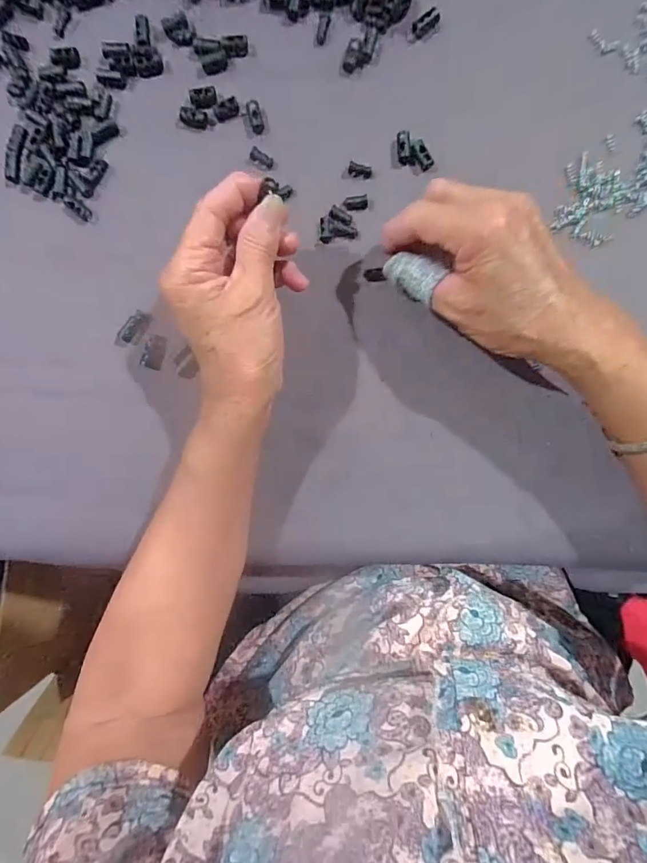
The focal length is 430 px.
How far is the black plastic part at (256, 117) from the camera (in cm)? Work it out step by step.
Edges: (251, 99), (260, 135)
Actual span ≈ 2.6 cm
Span in the image = √((260 − 251)² + (135 − 99)²) = 37 px
Depth = focal length × actual span / span in the image = 430 × 2.6 / 37 = 30.2 cm
